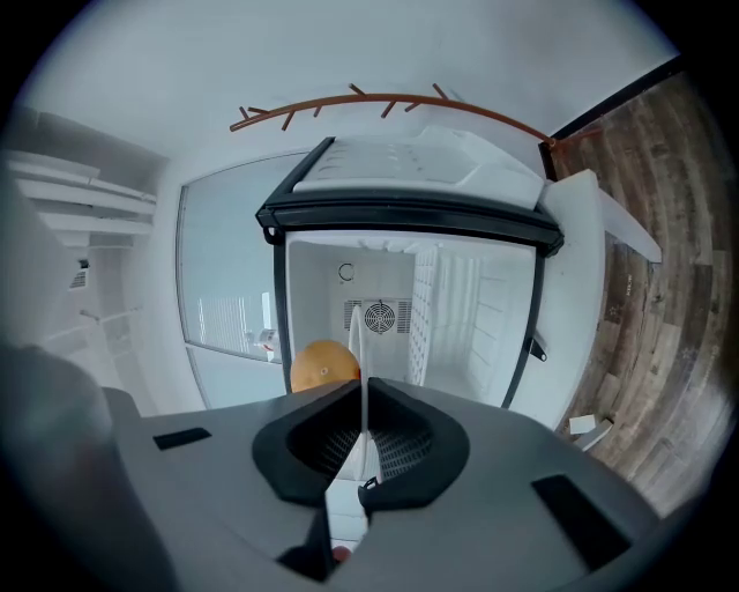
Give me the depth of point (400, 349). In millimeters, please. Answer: approx. 479 millimetres
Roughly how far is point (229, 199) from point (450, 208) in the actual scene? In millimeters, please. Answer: approx. 1065 millimetres
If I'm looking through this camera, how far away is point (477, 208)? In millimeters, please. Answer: approx. 181 millimetres
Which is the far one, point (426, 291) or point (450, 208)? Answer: point (426, 291)
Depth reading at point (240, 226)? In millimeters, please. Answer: approx. 731 millimetres
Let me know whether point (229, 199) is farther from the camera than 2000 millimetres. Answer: no
